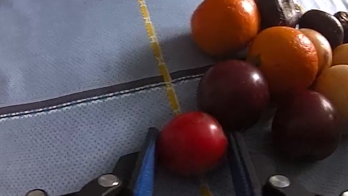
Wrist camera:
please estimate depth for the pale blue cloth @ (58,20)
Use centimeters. I'd estimate 17.3 centimeters.
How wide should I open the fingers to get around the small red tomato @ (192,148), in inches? I'd put it at 1.3 inches.
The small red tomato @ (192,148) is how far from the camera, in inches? I'd say 4.0 inches.
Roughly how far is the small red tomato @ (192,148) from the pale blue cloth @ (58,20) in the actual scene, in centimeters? Approximately 15.0 centimeters.
